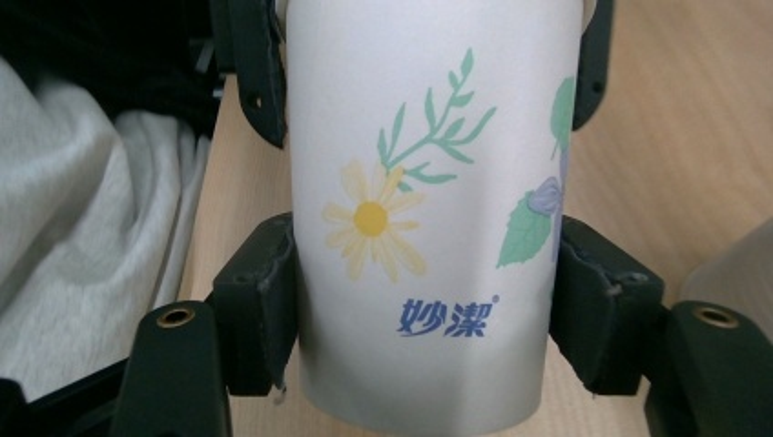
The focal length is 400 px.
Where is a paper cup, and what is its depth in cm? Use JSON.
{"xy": [431, 82], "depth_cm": 6.0}
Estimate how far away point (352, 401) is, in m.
0.076
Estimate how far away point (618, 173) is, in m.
0.227
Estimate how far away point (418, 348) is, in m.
0.070
